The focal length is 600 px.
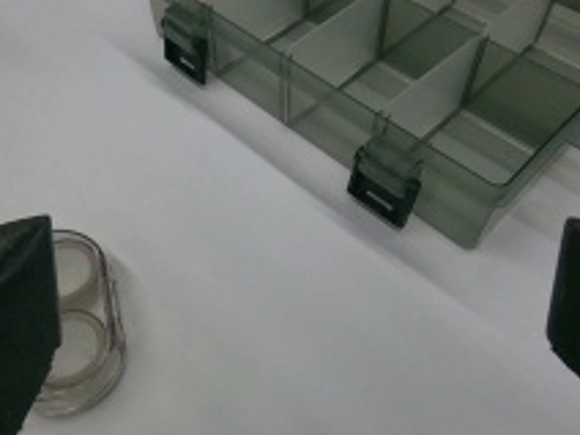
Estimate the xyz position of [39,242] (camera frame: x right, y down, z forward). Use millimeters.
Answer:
(-35, 3, 81)

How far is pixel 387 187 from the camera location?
223mm

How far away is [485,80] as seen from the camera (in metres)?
0.26

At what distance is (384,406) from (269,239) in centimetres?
7.5

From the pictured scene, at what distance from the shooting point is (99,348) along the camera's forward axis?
0.19 metres

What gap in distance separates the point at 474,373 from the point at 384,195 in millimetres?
71

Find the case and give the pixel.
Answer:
(75,318)

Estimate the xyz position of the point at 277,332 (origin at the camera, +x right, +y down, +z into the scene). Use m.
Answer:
(-0.005, 0.040, 0.210)

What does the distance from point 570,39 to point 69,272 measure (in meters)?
0.25

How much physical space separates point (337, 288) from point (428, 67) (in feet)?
0.39

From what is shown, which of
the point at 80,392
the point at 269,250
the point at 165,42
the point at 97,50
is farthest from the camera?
the point at 97,50

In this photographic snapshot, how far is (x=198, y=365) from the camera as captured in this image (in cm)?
20.2

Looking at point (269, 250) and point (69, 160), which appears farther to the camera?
point (69, 160)

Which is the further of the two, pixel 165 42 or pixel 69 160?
pixel 165 42

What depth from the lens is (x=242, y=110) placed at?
27.6 cm

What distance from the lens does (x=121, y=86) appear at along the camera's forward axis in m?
0.28

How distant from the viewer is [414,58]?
0.913ft

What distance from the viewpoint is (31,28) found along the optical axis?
311 mm
